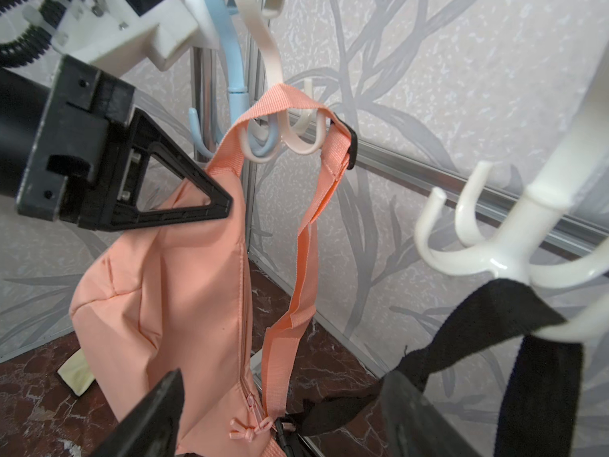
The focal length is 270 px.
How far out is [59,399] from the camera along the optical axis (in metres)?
0.404

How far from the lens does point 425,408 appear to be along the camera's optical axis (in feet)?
0.251

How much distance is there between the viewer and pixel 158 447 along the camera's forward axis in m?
0.074

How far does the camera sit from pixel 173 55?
161 millimetres

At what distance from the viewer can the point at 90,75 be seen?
0.109 metres

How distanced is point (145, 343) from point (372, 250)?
1.437ft

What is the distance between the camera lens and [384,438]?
47.8 cm

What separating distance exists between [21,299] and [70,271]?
0.285 feet

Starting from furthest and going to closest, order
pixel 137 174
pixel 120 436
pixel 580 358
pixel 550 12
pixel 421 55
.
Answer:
1. pixel 421 55
2. pixel 550 12
3. pixel 137 174
4. pixel 580 358
5. pixel 120 436

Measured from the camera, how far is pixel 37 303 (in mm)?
485

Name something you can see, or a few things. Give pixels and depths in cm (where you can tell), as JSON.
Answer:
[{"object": "white hook", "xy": [303, 148]}, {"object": "salmon-pink bag", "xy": [171, 286], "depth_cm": 20.6}]

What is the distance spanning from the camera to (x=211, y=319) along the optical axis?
23.1 centimetres

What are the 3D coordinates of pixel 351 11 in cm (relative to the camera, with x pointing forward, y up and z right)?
(45.5, 33.6, 7.5)

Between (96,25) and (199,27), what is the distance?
0.188 ft

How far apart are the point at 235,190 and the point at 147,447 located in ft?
0.498

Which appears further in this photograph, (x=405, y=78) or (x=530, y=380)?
(x=405, y=78)

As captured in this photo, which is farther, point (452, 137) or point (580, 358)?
point (452, 137)

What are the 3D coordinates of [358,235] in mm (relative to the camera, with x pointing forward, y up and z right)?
(564, -14, 106)
